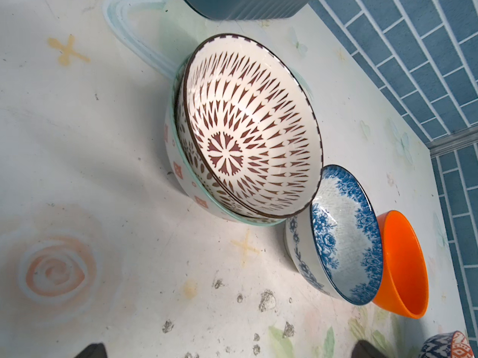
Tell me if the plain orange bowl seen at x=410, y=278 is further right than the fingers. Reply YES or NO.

YES

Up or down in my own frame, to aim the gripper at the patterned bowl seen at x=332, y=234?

down

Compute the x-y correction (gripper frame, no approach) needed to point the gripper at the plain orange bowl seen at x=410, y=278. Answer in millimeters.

right 219; down 125

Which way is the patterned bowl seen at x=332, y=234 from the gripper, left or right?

right

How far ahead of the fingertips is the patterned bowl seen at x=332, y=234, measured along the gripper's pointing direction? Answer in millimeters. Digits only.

165

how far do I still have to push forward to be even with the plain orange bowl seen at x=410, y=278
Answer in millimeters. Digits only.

168

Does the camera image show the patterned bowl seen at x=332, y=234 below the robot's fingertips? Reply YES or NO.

NO

